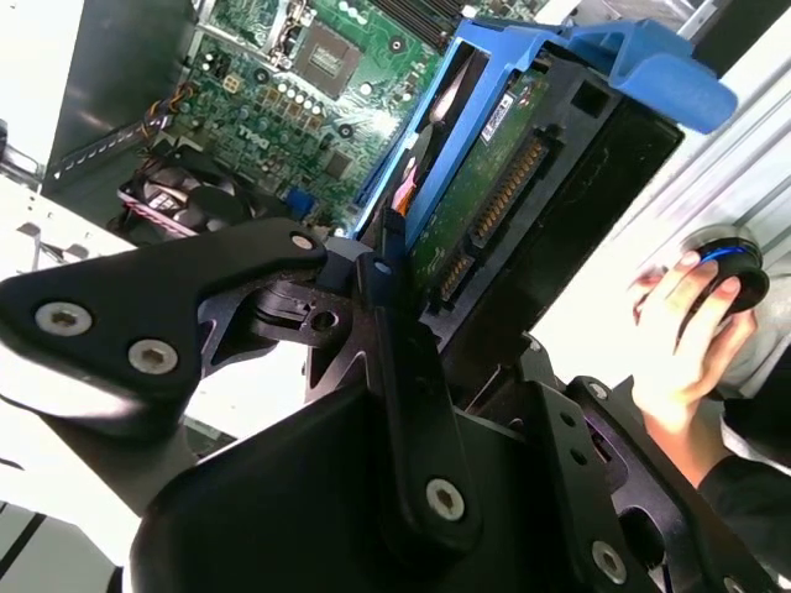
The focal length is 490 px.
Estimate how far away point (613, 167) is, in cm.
9.5
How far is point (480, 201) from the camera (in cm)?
11.1
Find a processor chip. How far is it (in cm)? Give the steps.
Location: (328, 61)
Endpoints: (302, 46), (351, 76)
Apparent span = sqrt((351 - 302)^2 + (76 - 46)^2) = 57 px
True span: about 4.1 cm
Depth = focal length * true span / apparent span = 490 * 4.1 / 57 = 35.2 cm
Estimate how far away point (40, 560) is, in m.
0.99
